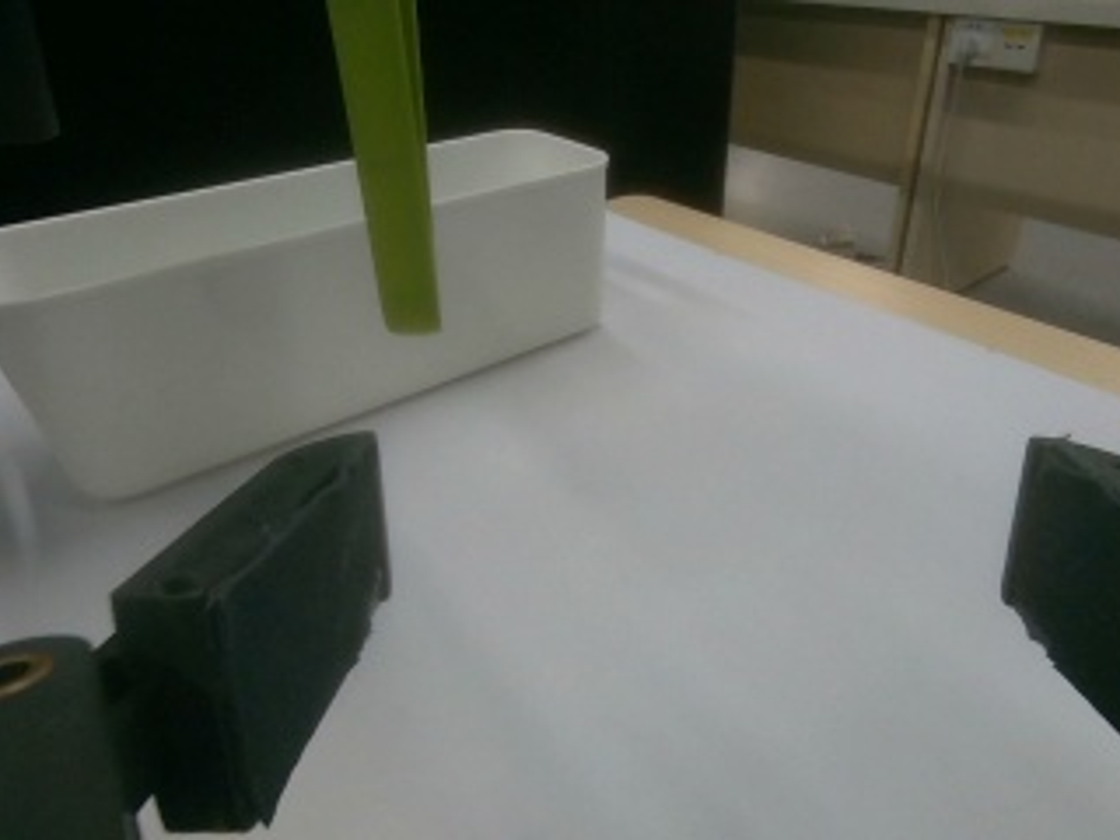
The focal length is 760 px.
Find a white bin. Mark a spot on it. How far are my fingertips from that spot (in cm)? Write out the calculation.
Where the fingertips would meet: pixel (684, 478), depth ≈ 11.2 cm
White bin: pixel (169, 313), depth ≈ 28.5 cm
Ahead = object depth - fingertip depth = 28.5 - 11.2 = 17.3 cm
Right of the fingertips ≈ -18.1 cm
Down from the fingertips ≈ -5.0 cm
Distance = √(ahead² + right² + down²) = √(17.3² + (-18.1)² + (-5.0)²) = 25.5 cm
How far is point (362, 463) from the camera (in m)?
0.088
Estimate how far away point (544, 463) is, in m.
0.329
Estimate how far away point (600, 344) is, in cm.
41.7
